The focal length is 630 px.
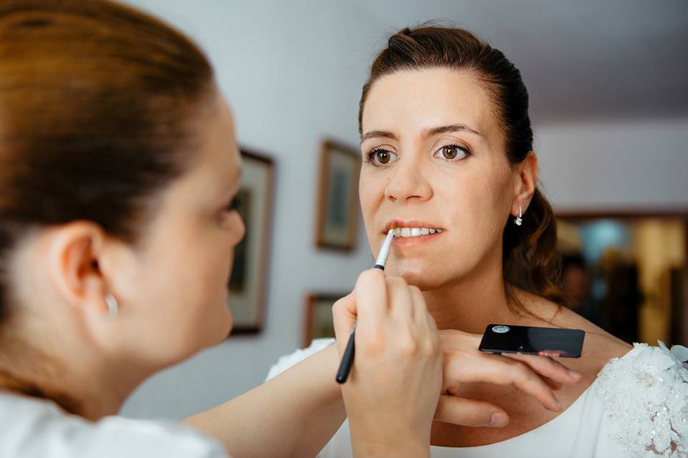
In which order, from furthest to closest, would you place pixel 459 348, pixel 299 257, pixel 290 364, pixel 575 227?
pixel 575 227 → pixel 299 257 → pixel 290 364 → pixel 459 348

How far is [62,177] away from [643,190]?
513 centimetres

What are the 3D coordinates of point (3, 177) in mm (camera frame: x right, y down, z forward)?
(-271, -41, 499)

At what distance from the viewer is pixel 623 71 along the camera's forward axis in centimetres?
388

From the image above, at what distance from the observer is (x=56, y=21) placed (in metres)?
0.51

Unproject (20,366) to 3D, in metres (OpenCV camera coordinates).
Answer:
(-0.27, 0.12, 0.53)

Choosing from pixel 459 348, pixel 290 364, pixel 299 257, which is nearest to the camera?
pixel 459 348

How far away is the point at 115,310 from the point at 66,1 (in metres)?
0.27

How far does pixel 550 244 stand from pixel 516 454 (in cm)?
49

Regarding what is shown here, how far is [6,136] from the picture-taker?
496 mm

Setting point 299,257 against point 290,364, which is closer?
point 290,364

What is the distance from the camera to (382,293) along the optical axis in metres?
0.71

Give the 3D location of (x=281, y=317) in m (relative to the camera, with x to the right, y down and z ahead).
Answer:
(-0.25, 0.35, 2.46)

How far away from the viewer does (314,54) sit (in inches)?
105

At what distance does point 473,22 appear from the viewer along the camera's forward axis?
3186mm

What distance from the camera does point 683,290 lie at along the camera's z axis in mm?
5723

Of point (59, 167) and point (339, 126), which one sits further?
point (339, 126)

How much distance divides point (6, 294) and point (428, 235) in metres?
0.71

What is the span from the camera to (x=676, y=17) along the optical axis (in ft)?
10.1

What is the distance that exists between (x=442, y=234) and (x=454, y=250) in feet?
0.11

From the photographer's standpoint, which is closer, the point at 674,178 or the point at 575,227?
the point at 674,178

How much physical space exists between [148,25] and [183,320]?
0.27 meters

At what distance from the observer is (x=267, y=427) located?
0.96 m
